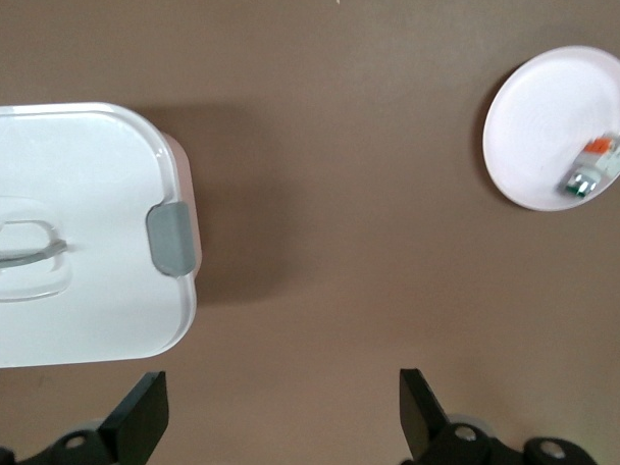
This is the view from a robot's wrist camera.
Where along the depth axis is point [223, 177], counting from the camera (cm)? 48.8
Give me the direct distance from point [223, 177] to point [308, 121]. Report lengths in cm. 12.4
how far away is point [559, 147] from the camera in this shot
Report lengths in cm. 48.1
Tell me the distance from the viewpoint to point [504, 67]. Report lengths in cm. 45.9
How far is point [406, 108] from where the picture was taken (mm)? 469
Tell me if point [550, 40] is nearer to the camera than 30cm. no
